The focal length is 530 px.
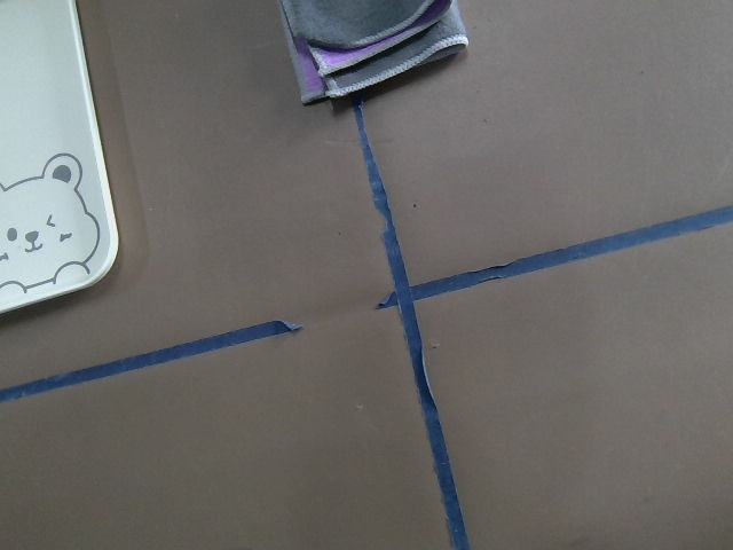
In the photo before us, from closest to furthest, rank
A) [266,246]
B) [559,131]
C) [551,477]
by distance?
[551,477]
[559,131]
[266,246]

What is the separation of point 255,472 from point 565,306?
0.23m

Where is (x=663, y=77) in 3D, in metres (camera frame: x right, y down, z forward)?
(0.190, -0.126, 0.339)

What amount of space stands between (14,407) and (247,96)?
0.29 metres

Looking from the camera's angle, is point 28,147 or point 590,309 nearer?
point 590,309

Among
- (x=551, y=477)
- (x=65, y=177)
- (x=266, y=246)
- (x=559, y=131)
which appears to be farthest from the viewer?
(x=65, y=177)

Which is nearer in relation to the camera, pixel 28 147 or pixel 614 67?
pixel 614 67

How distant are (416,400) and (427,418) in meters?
0.01

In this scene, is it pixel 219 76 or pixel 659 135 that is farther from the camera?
pixel 219 76

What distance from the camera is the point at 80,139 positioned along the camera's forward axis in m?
0.41

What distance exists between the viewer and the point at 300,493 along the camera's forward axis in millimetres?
352

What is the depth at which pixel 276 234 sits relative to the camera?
1.225 feet

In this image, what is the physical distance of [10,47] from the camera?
428mm

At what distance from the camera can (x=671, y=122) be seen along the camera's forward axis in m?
0.34

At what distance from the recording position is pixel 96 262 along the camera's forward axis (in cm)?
39.2

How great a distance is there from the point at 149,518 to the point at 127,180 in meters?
0.24

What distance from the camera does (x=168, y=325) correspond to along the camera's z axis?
0.38 meters

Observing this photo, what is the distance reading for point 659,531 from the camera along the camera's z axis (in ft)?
1.02

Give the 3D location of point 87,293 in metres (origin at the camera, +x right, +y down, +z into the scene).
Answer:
(-0.209, 0.015, 0.394)

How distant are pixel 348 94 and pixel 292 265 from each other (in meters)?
0.13

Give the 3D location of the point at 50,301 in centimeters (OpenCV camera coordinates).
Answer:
(-23.9, 2.2, 39.9)

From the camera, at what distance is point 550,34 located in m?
0.35

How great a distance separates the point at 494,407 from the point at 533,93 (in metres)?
0.21
